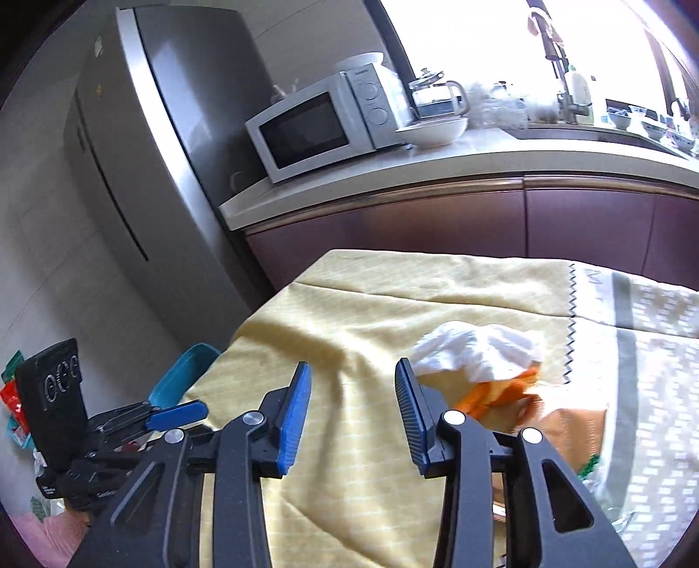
The depth of pixel (136, 417) is 15.9 cm.
Relative to the camera, pixel (441, 490) sits at a depth of 13.4 cm.
The distance between the lens and pixel (464, 449) is 6.0 cm.
From the lens, pixel (470, 355) is about 17.4 cm away.
As the crow flies, pixel (297, 320) to pixel (136, 417) is 20.8 cm.
Pixel (288, 143) appears at a camera distance of 69.8 cm.
